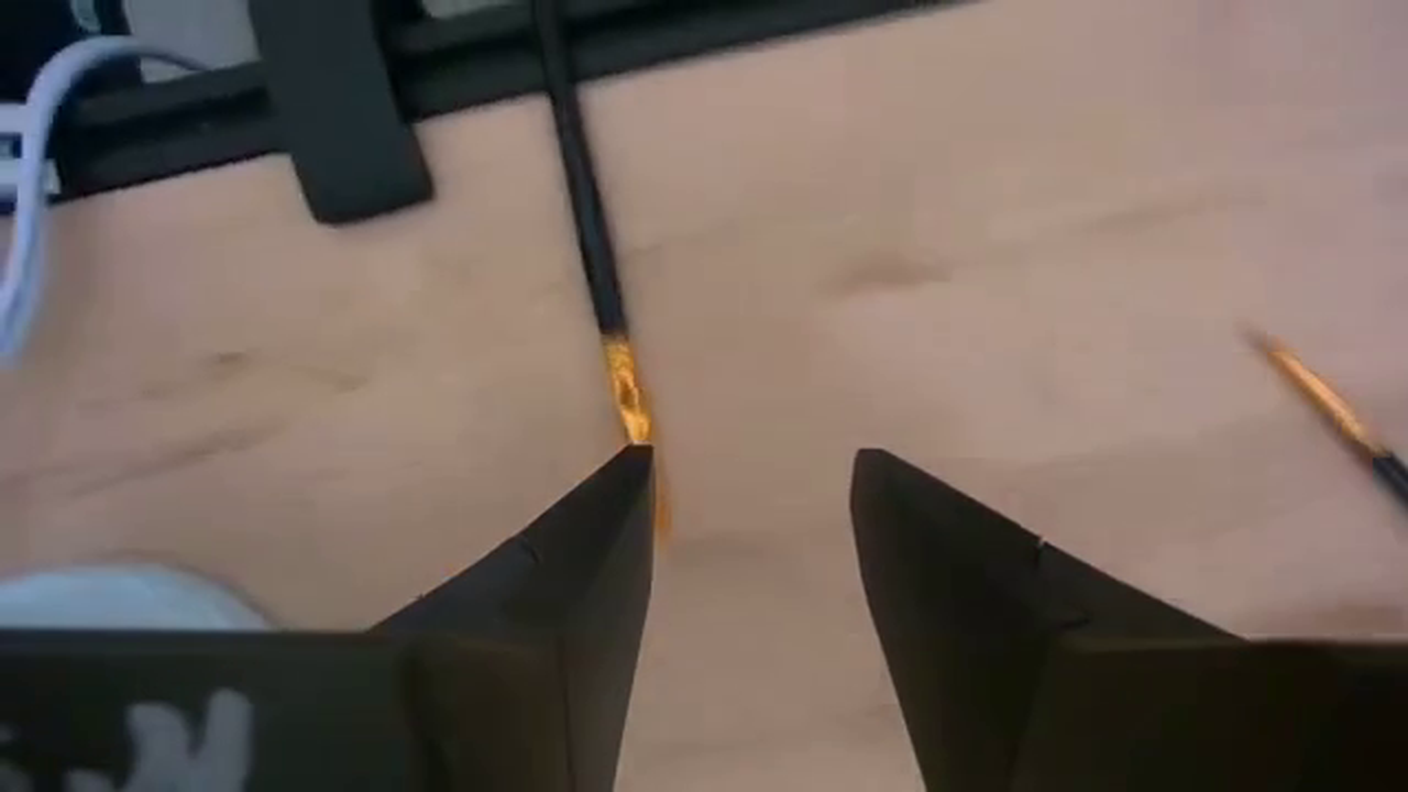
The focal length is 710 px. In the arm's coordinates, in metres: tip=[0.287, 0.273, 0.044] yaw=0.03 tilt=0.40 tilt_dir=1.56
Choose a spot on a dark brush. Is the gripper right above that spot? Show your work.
Dark brush: pixel (590, 245)
Spot straight below the gripper: (740, 490)
Error right in the picture ≈ -0.032 m
Error up in the picture ≈ 0.053 m
Picture right, in the arm's axes = (cos(yaw), sin(yaw)) = (cos(0.03), sin(0.03)) = (1.000, 0.030)
Picture up, in the arm's axes = (-sin(yaw), cos(yaw)) = (-0.030, 1.000)
Move = error right × picture right + error up × picture up = -0.032 × (1.000, 0.030) + 0.053 × (-0.030, 1.000) = (-0.034, 0.052) m
Target = tip + move = (0.287, 0.273) + (-0.034, 0.052) = (0.253, 0.325) m
Distance to move = √((-0.034)² + 0.052²) = 0.062 m
Lined up (within 0.02 m)? 0.062 ≥ 0.02, so no
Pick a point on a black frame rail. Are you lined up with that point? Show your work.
Black frame rail: pixel (476, 75)
Spot straight below the gripper: (740, 490)
Error right in the picture ≈ -0.058 m
Error up in the picture ≈ 0.091 m
Picture right, in the arm's axes = (cos(yaw), sin(yaw)) = (cos(0.03), sin(0.03)) = (1.000, 0.030)
Picture up, in the arm's axes = (-sin(yaw), cos(yaw)) = (-0.030, 1.000)
Move = error right × picture right + error up × picture up = -0.058 × (1.000, 0.030) + 0.091 × (-0.030, 1.000) = (-0.061, 0.089) m
Target = tip + move = (0.287, 0.273) + (-0.061, 0.089) = (0.226, 0.362) m
Distance to move = √((-0.061)² + 0.089²) = 0.108 m
Lined up (within 0.02 m)? 0.108 ≥ 0.02, so no
